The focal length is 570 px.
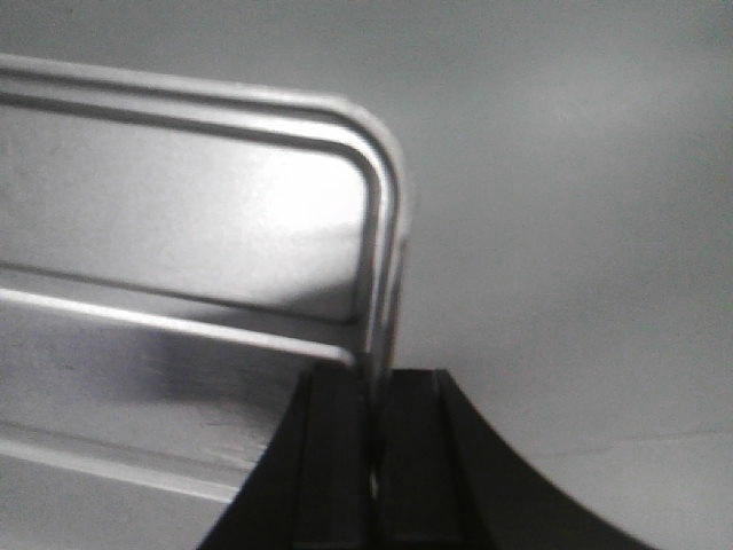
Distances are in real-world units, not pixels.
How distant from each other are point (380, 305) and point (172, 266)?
51mm

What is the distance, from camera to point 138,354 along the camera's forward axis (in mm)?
133

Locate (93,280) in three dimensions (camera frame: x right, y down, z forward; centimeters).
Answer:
(-6.7, 0.6, 13.9)

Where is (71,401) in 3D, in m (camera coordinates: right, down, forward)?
(-0.072, 0.036, 0.139)

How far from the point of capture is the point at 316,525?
2.89 inches

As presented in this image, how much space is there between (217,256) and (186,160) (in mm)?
23

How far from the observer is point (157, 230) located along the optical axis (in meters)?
0.14

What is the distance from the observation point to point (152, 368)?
0.13 meters

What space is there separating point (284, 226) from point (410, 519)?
7.2 cm

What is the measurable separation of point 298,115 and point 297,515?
0.08 metres

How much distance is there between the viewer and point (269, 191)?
5.12 inches

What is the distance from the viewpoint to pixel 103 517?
5.98 inches

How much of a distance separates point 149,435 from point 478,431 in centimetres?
8.8

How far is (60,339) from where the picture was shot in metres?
0.14

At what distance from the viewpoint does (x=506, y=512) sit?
6.9 centimetres

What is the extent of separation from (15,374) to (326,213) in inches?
3.39

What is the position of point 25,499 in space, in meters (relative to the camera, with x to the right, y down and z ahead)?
(-0.092, 0.066, 0.154)

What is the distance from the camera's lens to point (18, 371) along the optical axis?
138mm
